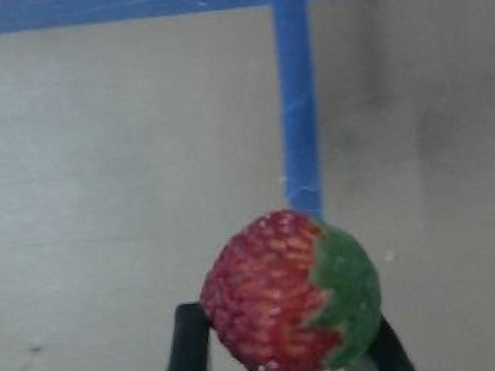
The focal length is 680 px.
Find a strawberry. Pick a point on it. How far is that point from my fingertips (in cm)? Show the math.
Where the fingertips would meet: pixel (279, 347), depth ≈ 16.0 cm
Strawberry: pixel (291, 291), depth ≈ 12.2 cm
Forward = object depth - fingertip depth = 12.2 - 16.0 = -3.8 cm
Right of the fingertips ≈ -0.1 cm
Down from the fingertips ≈ -2.4 cm
Total distance = sqrt(forward^2 + right^2 + down^2) = sqrt((-3.8)^2 + (-0.1)^2 + (-2.4)^2) = 4.5 cm
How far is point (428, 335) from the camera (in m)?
0.215
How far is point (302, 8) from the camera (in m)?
0.189
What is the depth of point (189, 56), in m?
0.194
